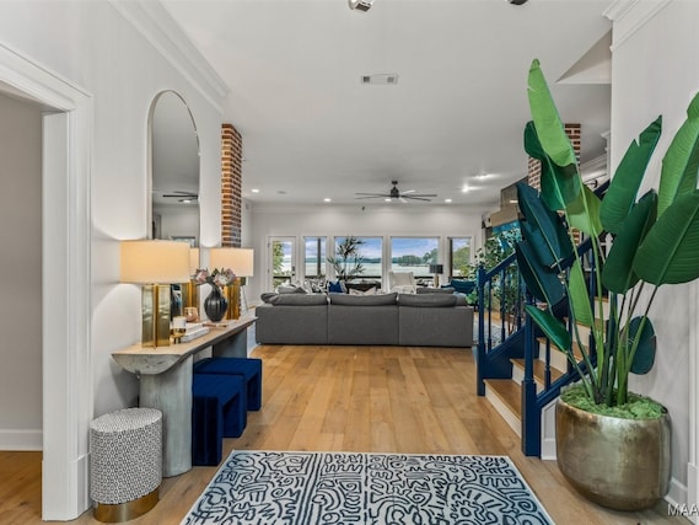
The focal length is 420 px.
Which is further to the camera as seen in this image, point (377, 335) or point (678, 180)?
point (377, 335)

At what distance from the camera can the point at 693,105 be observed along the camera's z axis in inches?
68.3

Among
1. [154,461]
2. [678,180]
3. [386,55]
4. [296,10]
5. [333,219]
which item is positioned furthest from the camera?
[333,219]

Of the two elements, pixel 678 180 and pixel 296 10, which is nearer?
pixel 678 180

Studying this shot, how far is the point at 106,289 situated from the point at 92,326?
22cm

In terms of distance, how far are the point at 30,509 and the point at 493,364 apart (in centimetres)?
348

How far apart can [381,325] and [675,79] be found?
468cm

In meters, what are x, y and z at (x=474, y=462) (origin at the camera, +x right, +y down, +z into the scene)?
(0.78, 1.25, 2.60)

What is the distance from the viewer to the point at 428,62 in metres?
3.38

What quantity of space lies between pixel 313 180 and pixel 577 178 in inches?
267

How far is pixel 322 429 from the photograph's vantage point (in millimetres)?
3121

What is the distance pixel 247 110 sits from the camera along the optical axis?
450cm

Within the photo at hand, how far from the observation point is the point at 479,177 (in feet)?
27.0

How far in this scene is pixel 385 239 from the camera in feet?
39.9

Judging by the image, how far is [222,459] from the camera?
8.73 ft

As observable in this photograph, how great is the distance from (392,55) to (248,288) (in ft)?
30.1

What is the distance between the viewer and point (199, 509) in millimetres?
2114

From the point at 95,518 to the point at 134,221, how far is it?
1.61 meters

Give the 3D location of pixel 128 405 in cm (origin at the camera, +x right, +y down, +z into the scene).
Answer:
(-135, 87, 256)

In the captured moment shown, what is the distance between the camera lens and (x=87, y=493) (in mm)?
2137

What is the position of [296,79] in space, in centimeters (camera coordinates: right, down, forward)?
(-47, -163, 373)

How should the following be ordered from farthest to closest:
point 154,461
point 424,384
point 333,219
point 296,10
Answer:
point 333,219 > point 424,384 > point 296,10 > point 154,461
